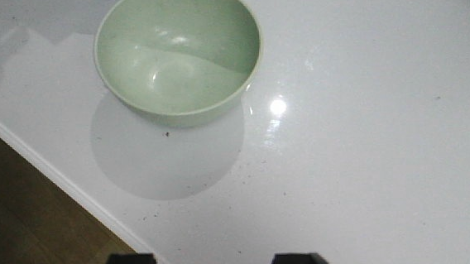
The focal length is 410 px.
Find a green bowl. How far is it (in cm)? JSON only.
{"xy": [177, 52], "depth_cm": 38.4}
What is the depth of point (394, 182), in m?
0.339
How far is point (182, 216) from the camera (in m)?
0.332
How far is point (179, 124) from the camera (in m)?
0.325
